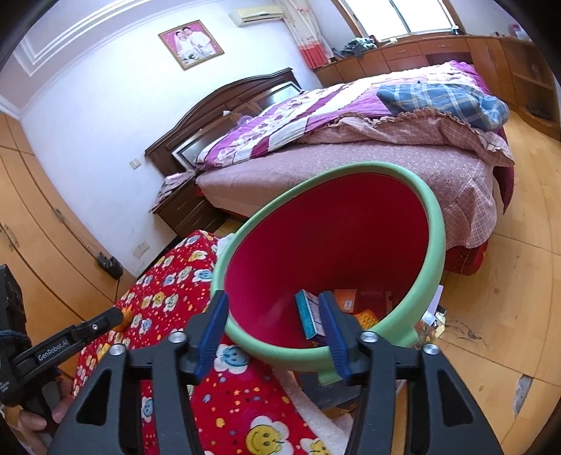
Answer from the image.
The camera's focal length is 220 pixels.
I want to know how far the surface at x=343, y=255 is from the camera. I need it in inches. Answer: 13.3 in.
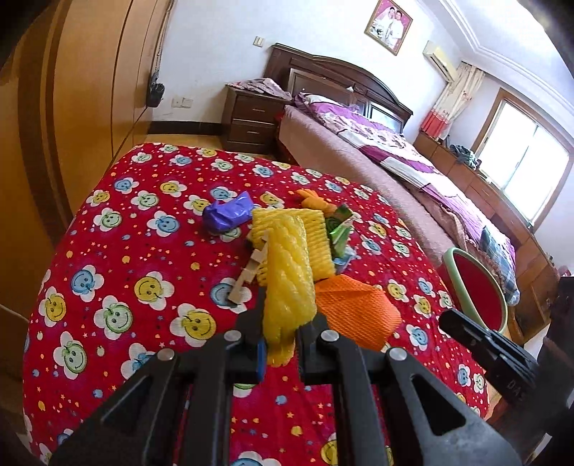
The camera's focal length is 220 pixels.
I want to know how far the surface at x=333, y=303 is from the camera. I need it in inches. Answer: 7.3 in.
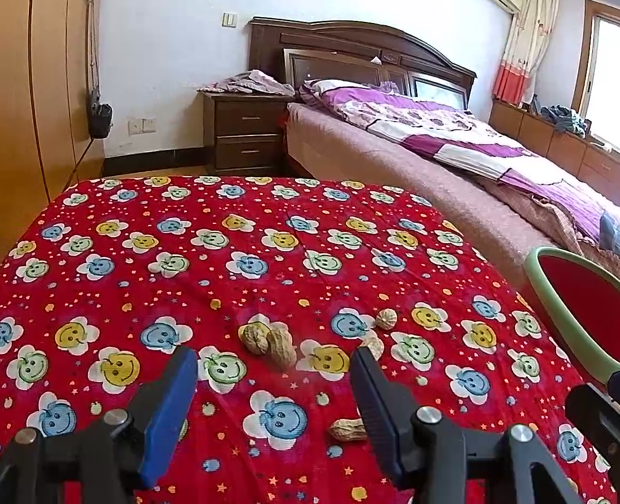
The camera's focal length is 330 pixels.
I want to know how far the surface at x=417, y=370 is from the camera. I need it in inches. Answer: 8.7 in.
